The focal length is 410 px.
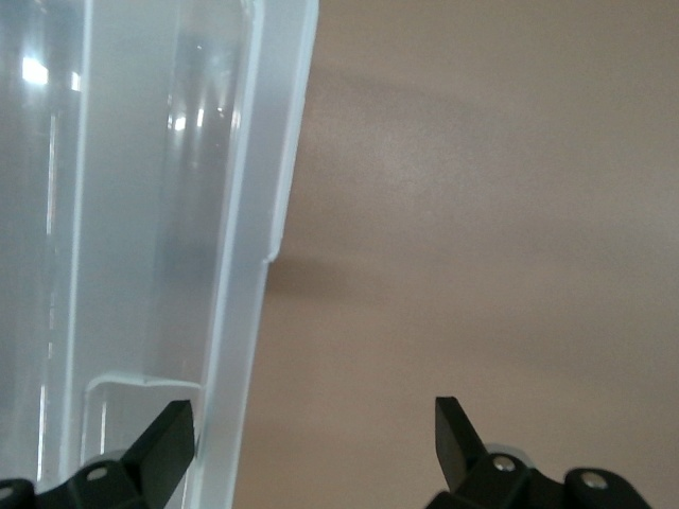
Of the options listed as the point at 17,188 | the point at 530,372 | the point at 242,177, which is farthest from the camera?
the point at 530,372

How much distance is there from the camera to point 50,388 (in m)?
0.275

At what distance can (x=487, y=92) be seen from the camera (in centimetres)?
30.0

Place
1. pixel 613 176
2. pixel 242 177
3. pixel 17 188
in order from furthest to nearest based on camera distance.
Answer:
pixel 613 176 → pixel 17 188 → pixel 242 177

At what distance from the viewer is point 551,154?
315mm

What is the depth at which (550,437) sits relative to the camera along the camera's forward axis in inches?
14.73

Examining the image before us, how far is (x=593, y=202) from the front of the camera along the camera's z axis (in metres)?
0.327

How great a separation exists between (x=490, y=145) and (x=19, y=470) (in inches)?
15.84

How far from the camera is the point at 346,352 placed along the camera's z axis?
0.336m

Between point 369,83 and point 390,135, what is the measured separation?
1.54 inches

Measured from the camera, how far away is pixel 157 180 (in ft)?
0.868

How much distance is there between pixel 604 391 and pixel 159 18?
0.456m

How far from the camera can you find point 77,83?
25.0 centimetres

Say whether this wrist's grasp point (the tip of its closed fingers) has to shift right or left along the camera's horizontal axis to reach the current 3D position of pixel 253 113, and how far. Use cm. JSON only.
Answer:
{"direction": "left", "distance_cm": 2.2}

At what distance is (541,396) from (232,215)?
0.330 metres

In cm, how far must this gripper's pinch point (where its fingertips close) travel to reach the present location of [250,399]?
19.3

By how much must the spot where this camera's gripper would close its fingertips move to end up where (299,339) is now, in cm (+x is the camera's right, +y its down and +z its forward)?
(-2.3, 0.7, 16.5)

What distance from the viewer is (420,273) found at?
326 millimetres

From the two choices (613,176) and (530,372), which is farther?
(530,372)

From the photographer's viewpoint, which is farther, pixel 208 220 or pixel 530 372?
pixel 530 372

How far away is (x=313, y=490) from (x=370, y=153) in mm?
294

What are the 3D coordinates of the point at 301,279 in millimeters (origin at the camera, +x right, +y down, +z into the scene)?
(-31, 18, 318)

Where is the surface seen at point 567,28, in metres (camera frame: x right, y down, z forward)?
(0.164, -0.166, 0.296)

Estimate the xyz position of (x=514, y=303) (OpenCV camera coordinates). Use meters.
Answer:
(0.143, 0.040, 0.340)

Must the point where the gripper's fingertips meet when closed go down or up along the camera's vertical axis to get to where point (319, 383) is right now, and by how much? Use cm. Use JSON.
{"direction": "down", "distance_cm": 4.6}

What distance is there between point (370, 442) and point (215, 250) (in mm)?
215

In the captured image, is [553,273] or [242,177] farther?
[553,273]
